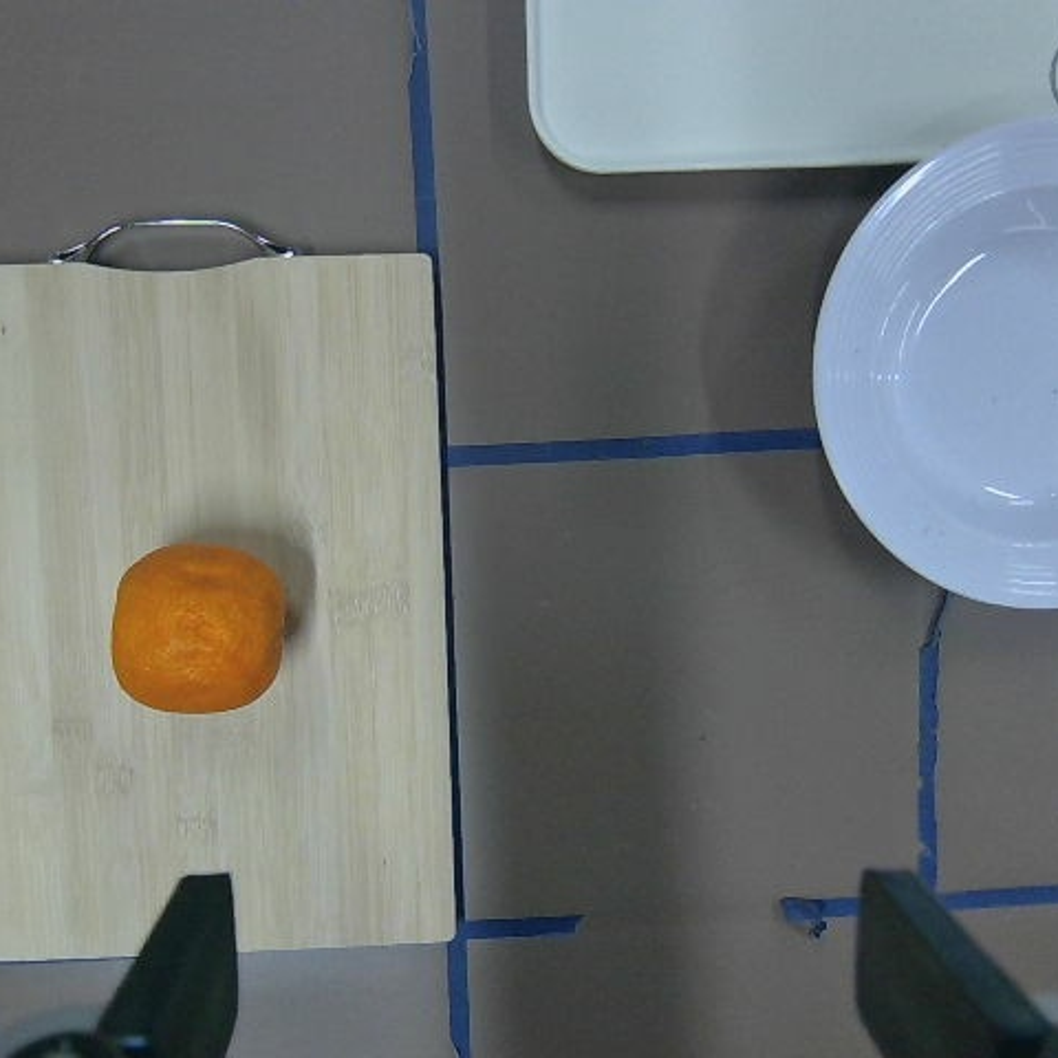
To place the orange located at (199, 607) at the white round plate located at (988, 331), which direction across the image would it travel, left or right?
right
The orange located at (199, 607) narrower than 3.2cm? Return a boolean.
false
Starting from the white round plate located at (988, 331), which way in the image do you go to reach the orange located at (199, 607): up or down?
down
